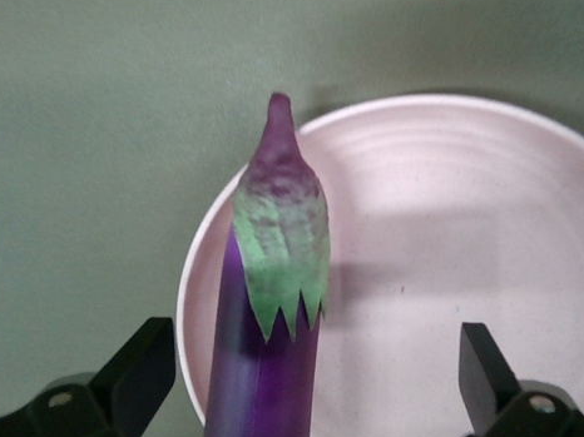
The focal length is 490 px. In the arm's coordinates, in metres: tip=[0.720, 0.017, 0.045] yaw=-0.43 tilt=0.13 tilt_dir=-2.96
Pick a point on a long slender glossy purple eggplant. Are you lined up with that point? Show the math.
Long slender glossy purple eggplant: at (273, 286)
Where the gripper would land: (318, 349)
Offset right in the image ≈ -0.012 m
Offset up in the image ≈ 0.026 m
Image right, in the arm's axes = (cos(yaw), sin(yaw)) = (cos(-0.43), sin(-0.43)) = (0.909, -0.417)
Image up, in the arm's axes = (-sin(yaw), cos(yaw)) = (0.417, 0.909)
Move = offset right × image right + offset up × image up = -0.012 × (0.909, -0.417) + 0.026 × (0.417, 0.909) = (0.000, 0.029) m
New position = tip + move = (0.720, 0.017) + (0.000, 0.029) = (0.720, 0.046) m
Distance to move = √(0.000² + 0.029²) = 0.029 m
Lined up (within 0.02 m)? 0.029 ≥ 0.02, so no
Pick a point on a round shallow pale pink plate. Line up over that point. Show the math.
Round shallow pale pink plate: at (476, 212)
Where the gripper would land: (318, 349)
Offset right in the image ≈ 0.059 m
Offset up in the image ≈ 0.037 m
Image right, in the arm's axes = (cos(yaw), sin(yaw)) = (cos(-0.43), sin(-0.43)) = (0.909, -0.417)
Image up, in the arm's axes = (-sin(yaw), cos(yaw)) = (0.417, 0.909)
Move = offset right × image right + offset up × image up = 0.059 × (0.909, -0.417) + 0.037 × (0.417, 0.909) = (0.069, 0.009) m
New position = tip + move = (0.720, 0.017) + (0.069, 0.009) = (0.789, 0.026) m
Distance to move = √(0.069² + 0.009²) = 0.070 m
Already lined up (within 0.02 m)? 0.070 ≥ 0.02, so no
